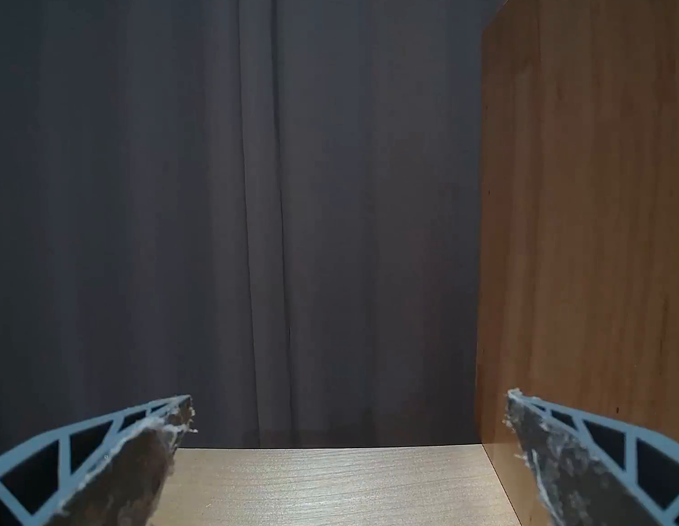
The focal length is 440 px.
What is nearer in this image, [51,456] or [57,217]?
[51,456]

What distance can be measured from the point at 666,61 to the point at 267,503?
379 millimetres

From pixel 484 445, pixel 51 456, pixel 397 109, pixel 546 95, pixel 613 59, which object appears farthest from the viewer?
pixel 397 109

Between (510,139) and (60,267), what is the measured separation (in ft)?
3.239

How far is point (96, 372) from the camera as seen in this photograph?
3.233 feet

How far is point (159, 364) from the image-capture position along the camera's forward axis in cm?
97.6

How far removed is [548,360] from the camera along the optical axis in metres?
0.262

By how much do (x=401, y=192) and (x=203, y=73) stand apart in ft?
1.549

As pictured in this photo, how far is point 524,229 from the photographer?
11.85 inches

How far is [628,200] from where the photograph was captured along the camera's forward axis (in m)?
0.178

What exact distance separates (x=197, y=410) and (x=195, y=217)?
1.439ft

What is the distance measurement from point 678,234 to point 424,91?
81.8cm

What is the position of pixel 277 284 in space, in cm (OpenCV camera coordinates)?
(-13.2, 4.5, 93.8)

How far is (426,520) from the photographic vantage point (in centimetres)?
31.3

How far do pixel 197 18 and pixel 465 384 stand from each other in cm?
96.0

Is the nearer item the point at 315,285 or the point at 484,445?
the point at 484,445

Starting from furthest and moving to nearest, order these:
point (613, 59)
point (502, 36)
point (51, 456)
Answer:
point (502, 36)
point (613, 59)
point (51, 456)

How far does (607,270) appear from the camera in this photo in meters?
0.196

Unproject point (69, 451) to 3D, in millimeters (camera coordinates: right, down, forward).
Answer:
(-49, 34, 74)

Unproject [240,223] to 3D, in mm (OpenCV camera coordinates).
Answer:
(-208, -85, 924)

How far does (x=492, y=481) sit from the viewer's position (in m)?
0.354

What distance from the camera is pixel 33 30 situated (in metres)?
0.885

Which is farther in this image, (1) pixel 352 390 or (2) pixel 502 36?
(1) pixel 352 390
